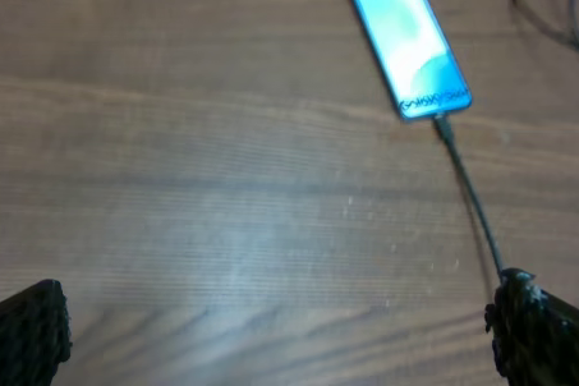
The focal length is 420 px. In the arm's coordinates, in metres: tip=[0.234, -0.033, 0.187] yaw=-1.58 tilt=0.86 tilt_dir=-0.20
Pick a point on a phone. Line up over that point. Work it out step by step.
Phone: pixel (410, 44)
Going straight down, the gripper lands at: (200, 314)
Gap right in the image ≈ 0.176 m
Gap up in the image ≈ 0.237 m
Image right, in the arm's axes = (cos(yaw), sin(yaw)) = (cos(-1.58), sin(-1.58)) = (-0.009, -1.000)
Image up, in the arm's axes = (-sin(yaw), cos(yaw)) = (1.000, -0.009)
Move = gap right × image right + gap up × image up = 0.176 × (-0.009, -1.000) + 0.237 × (1.000, -0.009) = (0.235, -0.178) m
Target = tip + move = (0.234, -0.033) + (0.235, -0.178) = (0.469, -0.211) m
Length of the move = √(0.235² + (-0.178)²) = 0.295 m
Already lined up (within 0.02 m)? 0.295 ≥ 0.02, so no
